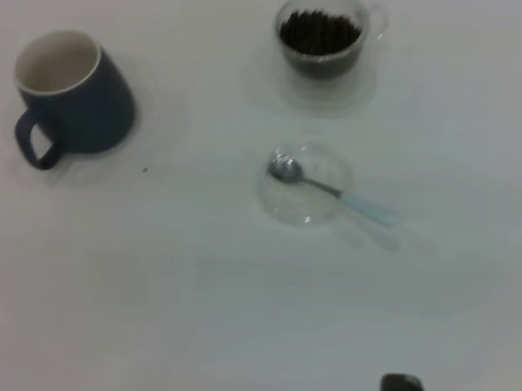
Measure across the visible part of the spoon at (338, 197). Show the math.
Actual span ≈ 12.8 cm
Edge pixels: (271, 161), (391, 226)
Span in the image = √((391 − 271)² + (226 − 161)²) = 136 px
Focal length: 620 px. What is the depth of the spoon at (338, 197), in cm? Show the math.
Distance = focal length × actual span / span in the image = 620 × 12.8 / 136 = 58.4 cm
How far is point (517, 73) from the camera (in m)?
0.612
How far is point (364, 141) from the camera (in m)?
0.590
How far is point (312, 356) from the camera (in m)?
0.497
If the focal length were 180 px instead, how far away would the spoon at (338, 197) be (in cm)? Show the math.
Distance = focal length × actual span / span in the image = 180 × 12.8 / 136 = 16.9 cm
